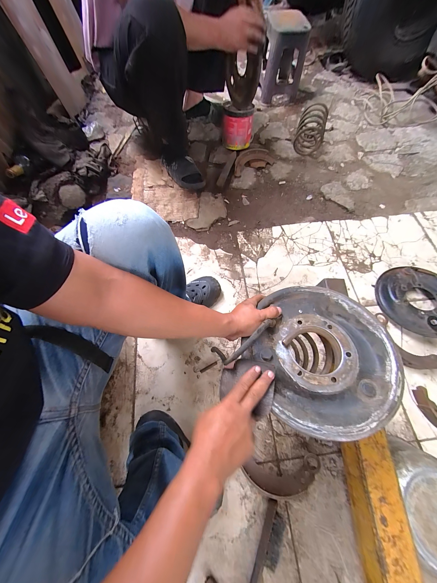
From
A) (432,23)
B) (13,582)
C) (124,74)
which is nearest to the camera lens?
(13,582)

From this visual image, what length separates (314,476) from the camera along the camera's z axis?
0.512 metres

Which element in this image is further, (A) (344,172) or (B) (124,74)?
(A) (344,172)

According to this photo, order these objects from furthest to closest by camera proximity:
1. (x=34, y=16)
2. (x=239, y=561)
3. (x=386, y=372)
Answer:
1. (x=34, y=16)
2. (x=239, y=561)
3. (x=386, y=372)

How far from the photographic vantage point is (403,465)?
0.444 meters

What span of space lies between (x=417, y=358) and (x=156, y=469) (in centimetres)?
78.7

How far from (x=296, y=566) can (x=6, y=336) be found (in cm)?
77.0

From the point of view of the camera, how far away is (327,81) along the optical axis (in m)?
1.237

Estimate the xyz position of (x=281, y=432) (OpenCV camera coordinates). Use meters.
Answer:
(0.182, 0.408, 0.567)

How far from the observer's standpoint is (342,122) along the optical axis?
112.3cm

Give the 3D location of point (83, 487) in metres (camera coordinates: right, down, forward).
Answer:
(-0.169, 0.245, 0.245)

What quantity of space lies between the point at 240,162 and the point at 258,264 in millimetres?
564

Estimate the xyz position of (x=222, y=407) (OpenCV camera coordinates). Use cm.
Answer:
(0.6, 17.7, 30.0)

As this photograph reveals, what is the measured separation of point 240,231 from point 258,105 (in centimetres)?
92.7

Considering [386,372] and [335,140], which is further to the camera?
[335,140]

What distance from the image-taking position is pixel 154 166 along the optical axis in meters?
0.941

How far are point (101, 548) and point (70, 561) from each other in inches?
1.11

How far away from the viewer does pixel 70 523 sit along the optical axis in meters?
0.222

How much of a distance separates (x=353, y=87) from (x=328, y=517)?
2.011m

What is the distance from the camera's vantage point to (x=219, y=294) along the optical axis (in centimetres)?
70.8

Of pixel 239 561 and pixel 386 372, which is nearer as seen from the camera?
pixel 386 372

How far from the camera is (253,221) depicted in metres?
0.864

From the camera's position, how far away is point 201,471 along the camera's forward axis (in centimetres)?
23.7
